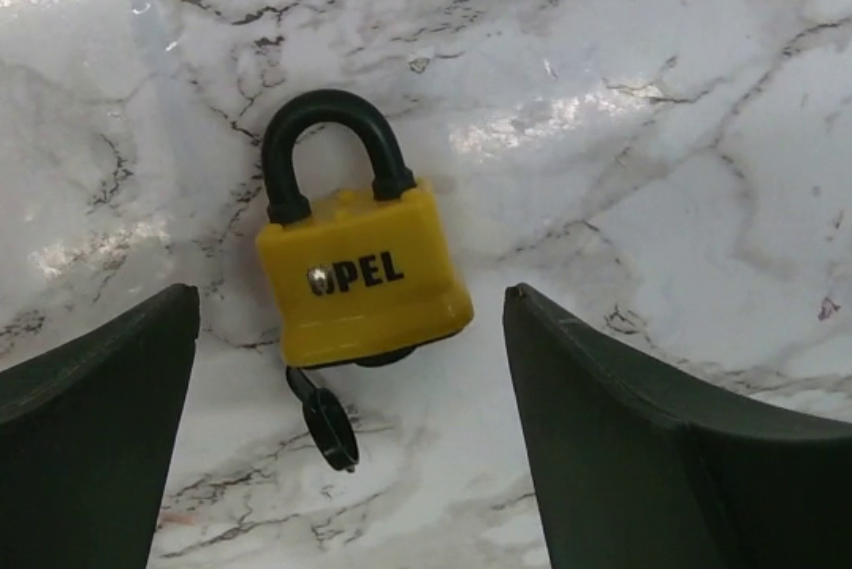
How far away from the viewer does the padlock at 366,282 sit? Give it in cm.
14.5 cm.
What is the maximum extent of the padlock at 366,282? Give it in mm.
65 mm.
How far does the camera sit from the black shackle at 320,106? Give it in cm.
14.5 cm.
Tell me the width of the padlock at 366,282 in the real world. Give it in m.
0.043 m.
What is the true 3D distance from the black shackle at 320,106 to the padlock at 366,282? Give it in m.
0.042 m.
